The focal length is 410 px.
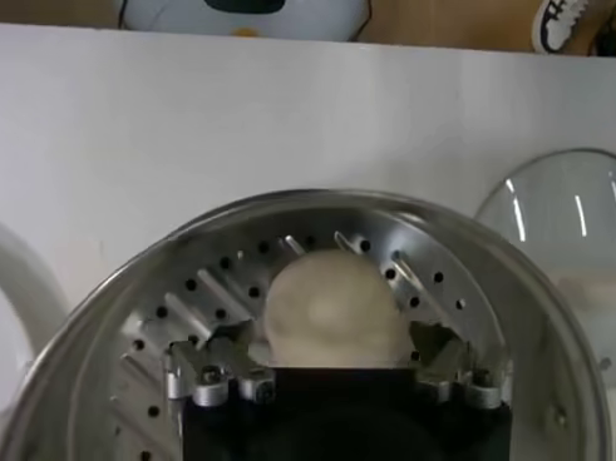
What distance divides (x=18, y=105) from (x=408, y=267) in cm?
34.5

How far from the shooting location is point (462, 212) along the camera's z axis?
427 millimetres

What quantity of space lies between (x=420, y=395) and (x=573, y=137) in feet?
1.381

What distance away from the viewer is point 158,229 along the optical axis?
0.375 meters

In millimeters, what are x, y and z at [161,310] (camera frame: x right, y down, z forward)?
(-90, 49, 253)

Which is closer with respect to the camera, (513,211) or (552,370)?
(552,370)

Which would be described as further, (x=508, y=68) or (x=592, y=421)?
(x=508, y=68)

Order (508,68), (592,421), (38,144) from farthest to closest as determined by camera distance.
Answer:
1. (508,68)
2. (38,144)
3. (592,421)

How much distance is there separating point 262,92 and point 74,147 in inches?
6.78

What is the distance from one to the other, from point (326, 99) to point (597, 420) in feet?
1.054

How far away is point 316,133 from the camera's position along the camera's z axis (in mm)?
396

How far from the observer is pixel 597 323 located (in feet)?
1.508

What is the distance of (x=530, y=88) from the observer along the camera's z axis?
43.2 cm

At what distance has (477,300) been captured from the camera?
0.263 m

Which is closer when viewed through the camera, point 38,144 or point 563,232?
point 38,144

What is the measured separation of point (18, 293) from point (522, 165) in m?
0.502

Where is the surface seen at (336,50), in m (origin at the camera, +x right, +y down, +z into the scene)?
(0.028, -0.173, 0.395)

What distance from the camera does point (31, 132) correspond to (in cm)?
35.0

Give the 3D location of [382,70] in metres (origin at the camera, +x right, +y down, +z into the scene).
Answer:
(0.073, -0.158, 0.404)

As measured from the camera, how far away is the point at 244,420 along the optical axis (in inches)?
5.28

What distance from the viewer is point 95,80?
1.168 ft

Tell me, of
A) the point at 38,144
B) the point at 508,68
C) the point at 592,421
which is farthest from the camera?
the point at 508,68

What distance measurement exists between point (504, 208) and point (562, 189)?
74mm
